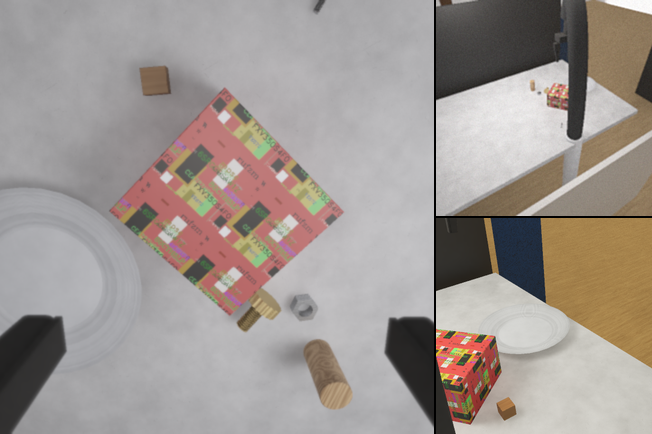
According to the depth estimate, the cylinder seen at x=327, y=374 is 38.2 centimetres from the camera.
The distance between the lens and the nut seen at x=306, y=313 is 42.2 centimetres.
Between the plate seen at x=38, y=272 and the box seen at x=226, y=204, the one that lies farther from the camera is the plate.
